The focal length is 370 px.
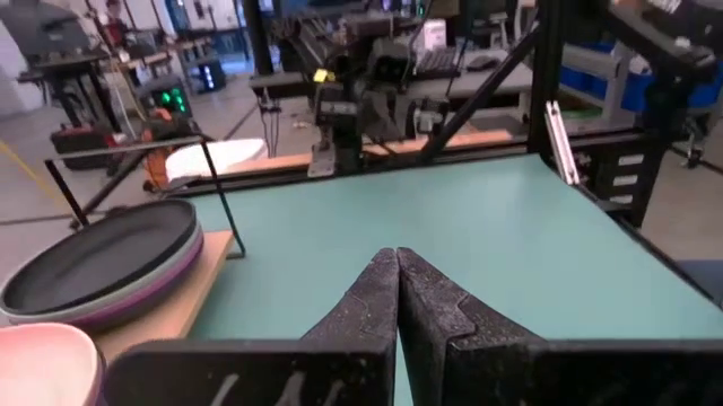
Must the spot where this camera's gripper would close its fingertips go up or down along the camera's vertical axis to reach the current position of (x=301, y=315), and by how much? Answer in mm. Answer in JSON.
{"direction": "down", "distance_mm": 103}

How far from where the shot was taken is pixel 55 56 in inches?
125.33

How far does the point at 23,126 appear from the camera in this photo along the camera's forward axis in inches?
164.50

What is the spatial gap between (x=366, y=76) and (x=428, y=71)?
654mm

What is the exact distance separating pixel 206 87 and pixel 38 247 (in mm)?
2623

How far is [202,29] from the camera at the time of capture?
4179 mm

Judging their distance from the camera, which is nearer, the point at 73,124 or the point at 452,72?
the point at 452,72

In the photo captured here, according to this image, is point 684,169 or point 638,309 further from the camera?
point 684,169

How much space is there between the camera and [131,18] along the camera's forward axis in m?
3.824

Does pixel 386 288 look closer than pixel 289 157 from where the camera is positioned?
Yes

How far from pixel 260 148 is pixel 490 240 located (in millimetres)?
1236

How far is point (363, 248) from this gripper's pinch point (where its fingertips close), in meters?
0.398

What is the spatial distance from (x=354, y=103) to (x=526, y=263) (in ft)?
0.970

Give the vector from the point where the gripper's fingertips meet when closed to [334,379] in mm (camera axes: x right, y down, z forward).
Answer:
(-13, -2, -74)

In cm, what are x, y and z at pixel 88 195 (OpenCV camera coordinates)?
(-217.4, -8.4, 285.2)

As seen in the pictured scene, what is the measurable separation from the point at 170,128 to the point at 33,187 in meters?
1.676

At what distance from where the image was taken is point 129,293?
341mm

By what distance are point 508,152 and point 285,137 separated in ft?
8.923

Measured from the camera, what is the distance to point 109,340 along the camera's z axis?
0.346 metres

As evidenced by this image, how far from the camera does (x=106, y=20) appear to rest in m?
3.630

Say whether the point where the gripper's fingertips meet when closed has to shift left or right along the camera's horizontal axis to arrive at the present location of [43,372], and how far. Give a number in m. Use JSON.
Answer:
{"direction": "left", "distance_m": 0.259}

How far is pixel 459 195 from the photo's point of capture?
600 millimetres

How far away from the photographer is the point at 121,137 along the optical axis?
134.43 inches

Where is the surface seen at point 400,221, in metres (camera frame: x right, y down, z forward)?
(0.054, 0.023, 0.553)

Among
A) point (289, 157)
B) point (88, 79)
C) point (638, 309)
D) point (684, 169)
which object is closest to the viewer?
point (638, 309)

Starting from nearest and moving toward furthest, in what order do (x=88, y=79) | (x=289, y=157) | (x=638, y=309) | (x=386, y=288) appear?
(x=386, y=288) < (x=638, y=309) < (x=289, y=157) < (x=88, y=79)

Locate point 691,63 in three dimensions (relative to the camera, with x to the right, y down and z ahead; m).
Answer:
(0.550, -0.240, 0.609)
